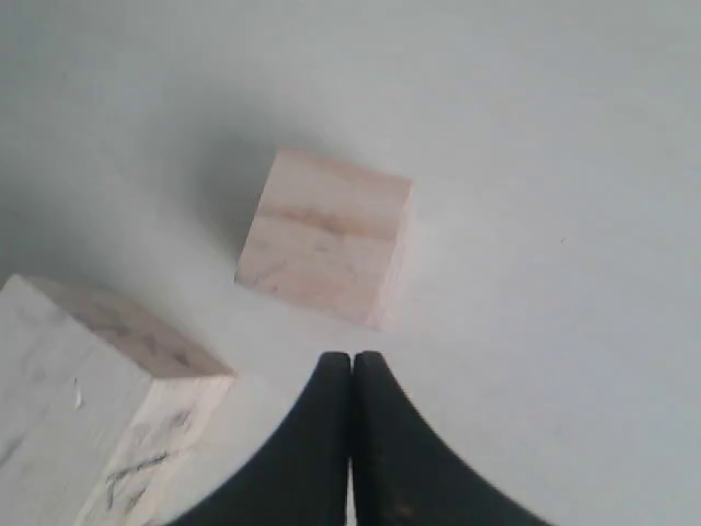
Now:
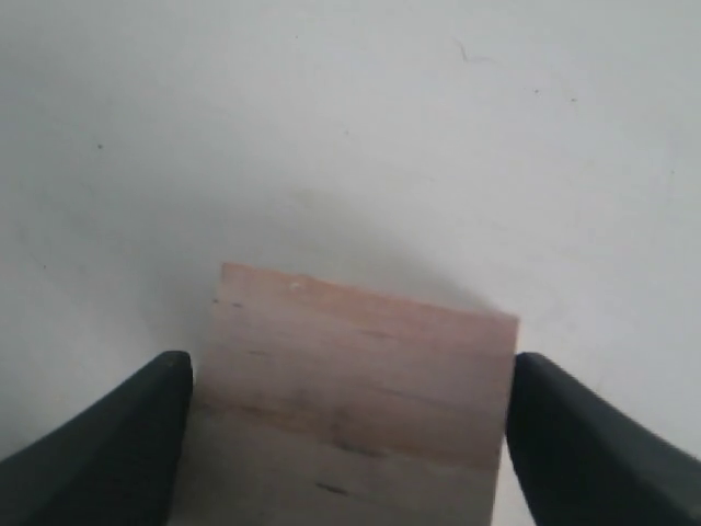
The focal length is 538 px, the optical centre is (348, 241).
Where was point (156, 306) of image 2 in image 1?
[208, 183]
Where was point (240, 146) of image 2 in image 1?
[271, 88]
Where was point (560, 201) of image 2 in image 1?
[458, 135]
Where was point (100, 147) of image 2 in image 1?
[171, 80]
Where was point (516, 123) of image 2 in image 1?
[439, 91]
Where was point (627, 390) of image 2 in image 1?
[481, 234]
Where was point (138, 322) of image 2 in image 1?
[195, 192]
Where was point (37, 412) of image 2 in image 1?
[119, 246]
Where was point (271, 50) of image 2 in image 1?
[295, 31]
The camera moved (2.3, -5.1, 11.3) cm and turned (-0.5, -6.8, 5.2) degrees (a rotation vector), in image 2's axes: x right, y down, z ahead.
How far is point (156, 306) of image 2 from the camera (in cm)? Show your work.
In image 1: (208, 183)
Lens distortion: small
Corrected for the turn = (208, 183) rotated by (0.5, 6.8, -5.2) degrees = (270, 189)
Parallax in y = 189 - 306 = -117 px
Pixels from centre = 189 - 241 = -52 px
Depth = (focal length * move down - pixels from centre * move ahead) / parallax = (538 * (-5.1) - (-52) * 11.3) / (-117) = (-2743.8 - (-587.6)) / (-117) = -2156.2 / (-117) = 18.4 cm
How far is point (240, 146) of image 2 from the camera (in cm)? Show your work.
In image 1: (271, 88)
Lens distortion: small
Corrected for the turn = (271, 88) rotated by (0.5, 6.8, -5.2) degrees = (322, 89)
Parallax in x = 322 - 240 = 82 px
Pixels from centre = 322 - 348 = -26 px
Depth = (focal length * move right - pixels from centre * move ahead) / parallax = (538 * 2.3 - (-26) * 11.3) / 82 = (1237.4 - (-293.8)) / 82 = 1531.2 / 82 = 18.7 cm
